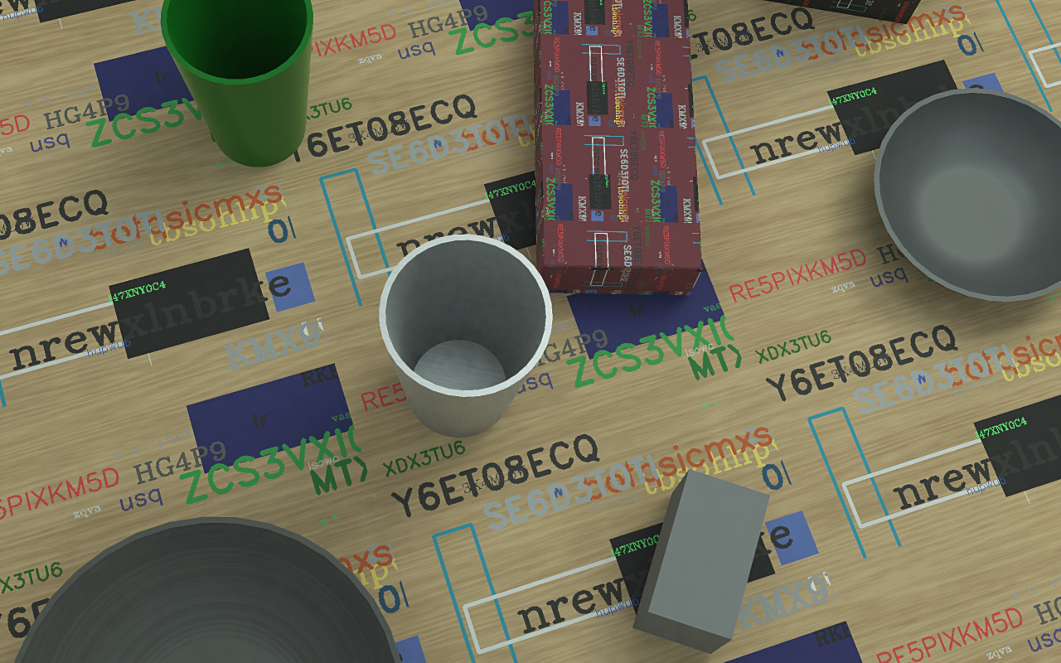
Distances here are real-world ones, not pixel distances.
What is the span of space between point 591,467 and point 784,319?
14.0cm

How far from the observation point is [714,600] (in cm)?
71.1

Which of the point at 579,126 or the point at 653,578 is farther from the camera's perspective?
the point at 579,126

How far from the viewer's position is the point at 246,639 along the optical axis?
736 mm

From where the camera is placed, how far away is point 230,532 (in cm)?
71.8

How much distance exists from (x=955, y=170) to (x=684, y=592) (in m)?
0.314

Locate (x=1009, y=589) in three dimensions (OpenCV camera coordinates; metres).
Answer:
(0.253, 0.136, 0.779)

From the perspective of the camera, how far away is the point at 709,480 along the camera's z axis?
2.400 feet

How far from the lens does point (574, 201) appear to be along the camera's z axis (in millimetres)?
791

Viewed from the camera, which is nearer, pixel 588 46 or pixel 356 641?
pixel 356 641

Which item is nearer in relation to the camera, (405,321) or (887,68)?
(405,321)

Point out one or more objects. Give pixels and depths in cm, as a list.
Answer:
- box (615, 147): 80.4 cm
- bowl (975, 193): 85.2 cm

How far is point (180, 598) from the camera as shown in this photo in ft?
2.402

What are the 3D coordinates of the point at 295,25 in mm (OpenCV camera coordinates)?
(-122, -160, 769)

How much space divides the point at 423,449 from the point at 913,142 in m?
0.332

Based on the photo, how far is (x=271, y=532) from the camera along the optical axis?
71.4 cm

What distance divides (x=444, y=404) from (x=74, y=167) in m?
0.275

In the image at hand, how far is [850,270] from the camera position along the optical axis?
2.736 feet
